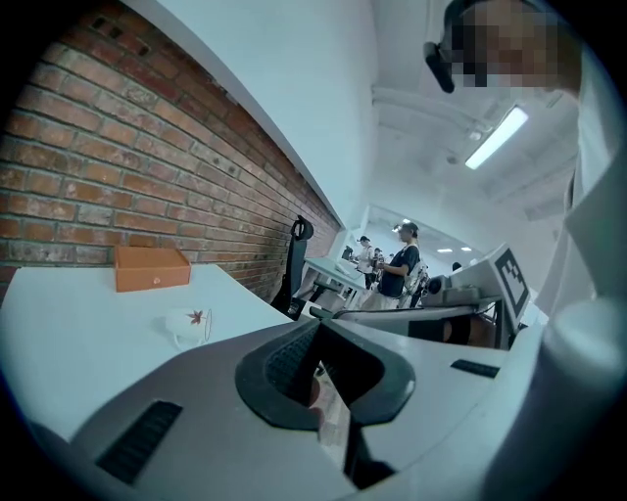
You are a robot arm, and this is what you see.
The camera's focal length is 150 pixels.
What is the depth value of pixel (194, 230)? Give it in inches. Pixel (194, 230) lies at roughly 20.0 in from the camera.
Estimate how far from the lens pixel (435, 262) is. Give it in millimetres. From where the picture was taken, pixel (435, 262) is about 4286 mm away.
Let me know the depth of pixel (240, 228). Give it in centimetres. The distance between the lens and pixel (240, 228) is 74.7 cm.
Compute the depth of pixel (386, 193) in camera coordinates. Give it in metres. The camera is separated from pixel (386, 193) by 2.779 m.
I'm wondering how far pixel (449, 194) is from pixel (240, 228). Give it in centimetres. Pixel (240, 228) and pixel (449, 194) are 360.7 cm apart.
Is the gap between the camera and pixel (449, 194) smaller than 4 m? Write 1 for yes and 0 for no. 1
